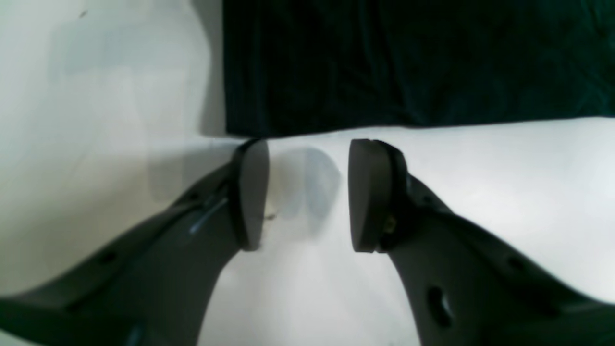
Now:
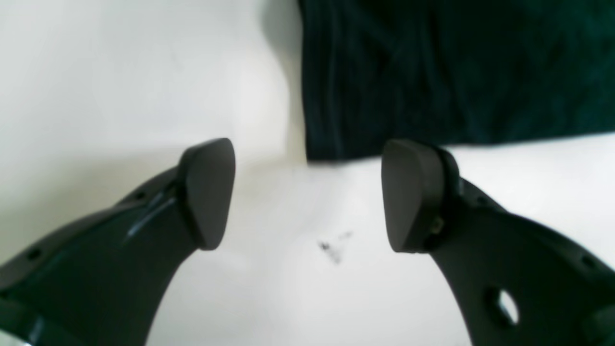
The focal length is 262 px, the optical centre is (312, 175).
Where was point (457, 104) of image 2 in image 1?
[394, 80]
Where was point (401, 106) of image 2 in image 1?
[333, 79]
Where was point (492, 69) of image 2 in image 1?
[431, 47]
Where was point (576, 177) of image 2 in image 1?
[519, 162]
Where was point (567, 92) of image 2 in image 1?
[509, 76]
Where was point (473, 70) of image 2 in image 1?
[411, 47]
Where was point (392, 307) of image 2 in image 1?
[318, 298]
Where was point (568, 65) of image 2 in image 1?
[510, 48]
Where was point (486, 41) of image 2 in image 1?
[425, 19]
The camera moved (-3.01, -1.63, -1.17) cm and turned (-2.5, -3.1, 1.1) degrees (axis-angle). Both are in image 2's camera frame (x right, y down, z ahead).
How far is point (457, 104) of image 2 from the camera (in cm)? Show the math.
Match in image 1: (394, 80)
Lens distortion: small
Without the rotation = (394, 80) rotated by (2.5, 3.1, -1.1) degrees = (409, 63)
Disparity in x = 409 − 457 = -48 px
Pixels from centre = 409 − 312 = 97 px
Depth = (focal length × move right − pixels from centre × move ahead) ÷ disparity = (262 × (-3.01) − 97 × (-1.17)) ÷ (-48) = (-788.62 − (-113.49)) ÷ (-48) = -675.13 ÷ (-48) = 14.1 cm
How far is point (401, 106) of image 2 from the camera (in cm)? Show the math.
Match in image 1: (333, 79)
Lens distortion: small
Without the rotation = (333, 79) rotated by (2.5, 3.1, -1.1) degrees = (346, 65)
Disparity in x = 346 − 401 = -55 px
Pixels from centre = 346 − 312 = 34 px
Depth = (focal length × move right − pixels from centre × move ahead) ÷ disparity = (262 × (-3.01) − 34 × (-1.17)) ÷ (-55) = (-788.62 − (-39.78)) ÷ (-55) = -748.84 ÷ (-55) = 13.6 cm
